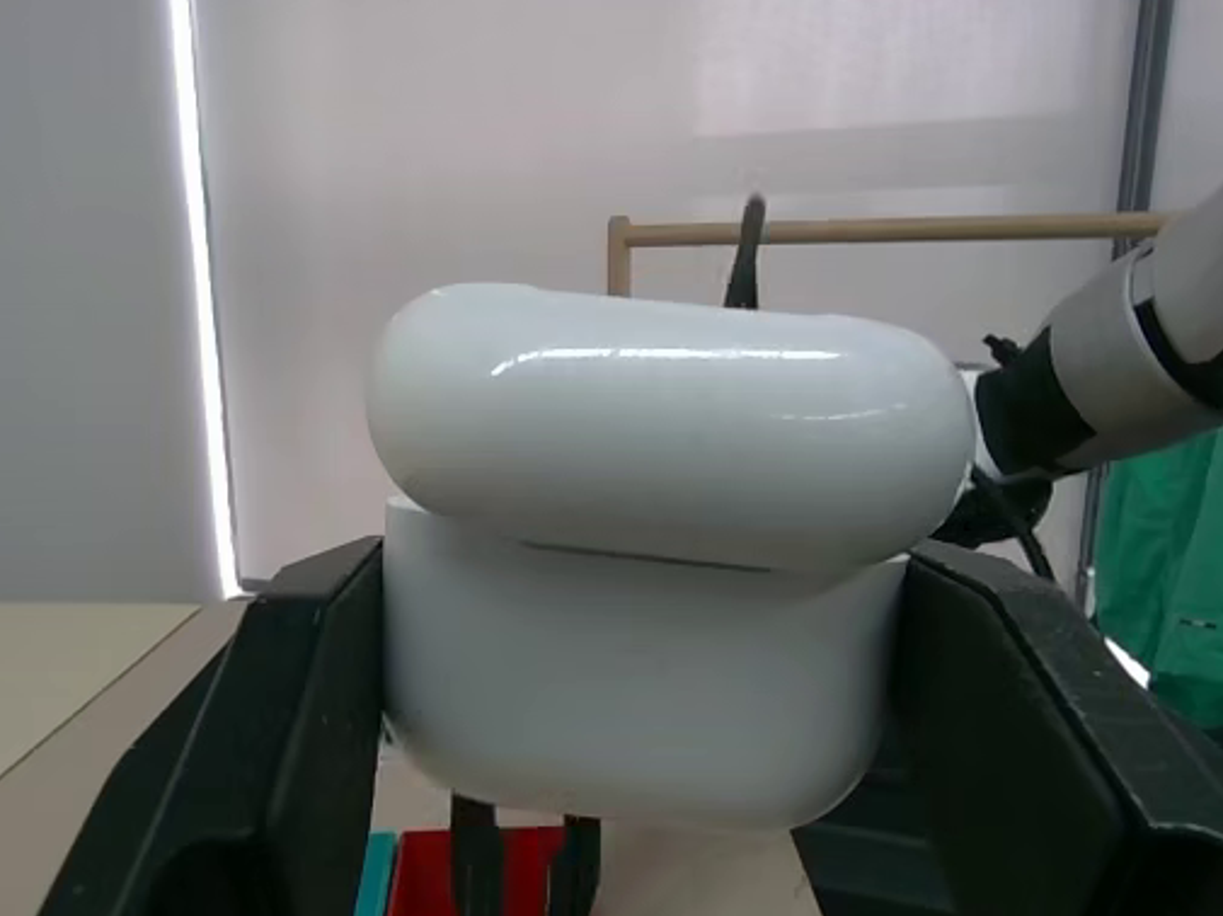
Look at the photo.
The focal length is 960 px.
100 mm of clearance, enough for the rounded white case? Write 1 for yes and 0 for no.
1

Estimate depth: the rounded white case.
90 mm

